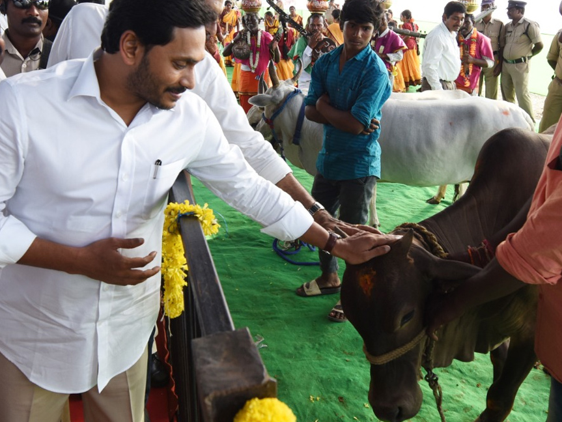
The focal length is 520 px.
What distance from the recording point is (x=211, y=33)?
2501mm

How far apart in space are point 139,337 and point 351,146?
2536 mm

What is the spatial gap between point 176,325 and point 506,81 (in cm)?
956

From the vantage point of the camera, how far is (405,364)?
2.36 metres

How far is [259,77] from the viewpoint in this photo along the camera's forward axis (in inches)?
351

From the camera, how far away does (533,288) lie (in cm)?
259

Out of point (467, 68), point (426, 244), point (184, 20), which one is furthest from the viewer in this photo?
point (467, 68)

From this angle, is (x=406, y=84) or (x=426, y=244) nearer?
(x=426, y=244)

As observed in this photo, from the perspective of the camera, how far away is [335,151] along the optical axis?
4.13 meters

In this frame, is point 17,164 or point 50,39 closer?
point 17,164

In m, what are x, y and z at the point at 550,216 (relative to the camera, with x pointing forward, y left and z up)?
(1.55, -0.83, -0.02)

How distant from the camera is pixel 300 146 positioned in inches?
219

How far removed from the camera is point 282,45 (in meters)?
10.5

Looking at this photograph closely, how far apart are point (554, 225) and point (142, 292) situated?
1389mm

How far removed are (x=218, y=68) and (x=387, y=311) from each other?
145 cm

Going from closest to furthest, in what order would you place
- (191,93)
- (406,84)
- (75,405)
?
(191,93) < (75,405) < (406,84)

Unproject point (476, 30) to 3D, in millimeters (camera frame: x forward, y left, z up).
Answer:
(8915, -3465, 3193)

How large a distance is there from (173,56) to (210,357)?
923mm

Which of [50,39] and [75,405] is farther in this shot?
[50,39]

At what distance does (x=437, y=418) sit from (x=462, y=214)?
1.40 metres

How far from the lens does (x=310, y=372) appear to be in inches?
145

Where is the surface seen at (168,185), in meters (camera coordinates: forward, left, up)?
(1.80, 0.39, 0.09)

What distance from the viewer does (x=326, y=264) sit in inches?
183
